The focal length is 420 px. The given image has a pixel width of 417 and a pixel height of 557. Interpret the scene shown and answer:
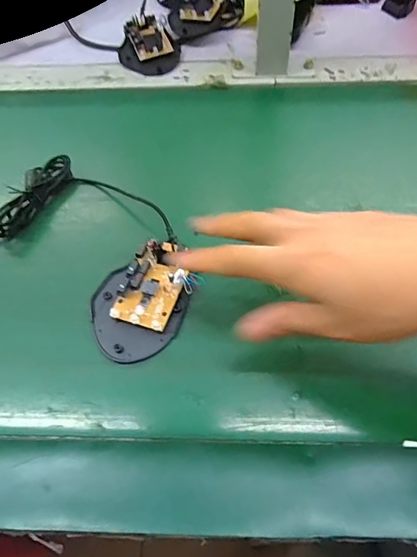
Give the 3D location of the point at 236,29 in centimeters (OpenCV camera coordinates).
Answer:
(3.7, -32.8, 55.6)

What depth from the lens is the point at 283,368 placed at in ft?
1.006

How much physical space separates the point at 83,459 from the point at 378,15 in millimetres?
644

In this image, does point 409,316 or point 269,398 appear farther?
point 269,398

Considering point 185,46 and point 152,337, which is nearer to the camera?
point 152,337

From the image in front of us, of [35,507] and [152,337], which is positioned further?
[152,337]

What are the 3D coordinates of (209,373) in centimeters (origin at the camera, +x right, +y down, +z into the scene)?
(0.1, 6.9, 30.9)

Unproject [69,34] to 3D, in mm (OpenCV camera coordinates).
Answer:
(-185, -323, 559)

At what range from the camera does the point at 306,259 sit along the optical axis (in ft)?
0.766

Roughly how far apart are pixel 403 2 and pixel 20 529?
71.0cm

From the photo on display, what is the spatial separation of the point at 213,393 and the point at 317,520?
3.99 inches

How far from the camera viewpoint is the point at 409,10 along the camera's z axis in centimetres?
55.7

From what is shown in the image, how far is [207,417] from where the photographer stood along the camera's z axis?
0.295 meters

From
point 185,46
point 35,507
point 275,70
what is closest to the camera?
point 35,507

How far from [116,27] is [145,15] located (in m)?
0.042

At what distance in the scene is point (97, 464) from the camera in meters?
0.278

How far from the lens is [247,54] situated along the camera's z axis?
52.3 cm

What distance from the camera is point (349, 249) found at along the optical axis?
0.724 feet

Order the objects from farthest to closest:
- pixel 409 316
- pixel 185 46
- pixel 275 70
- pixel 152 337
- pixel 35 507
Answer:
pixel 185 46 → pixel 275 70 → pixel 152 337 → pixel 35 507 → pixel 409 316

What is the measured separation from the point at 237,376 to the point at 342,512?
106 millimetres

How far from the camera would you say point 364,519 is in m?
0.250

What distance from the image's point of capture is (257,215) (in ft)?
0.898

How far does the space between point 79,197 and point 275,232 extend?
0.231 meters
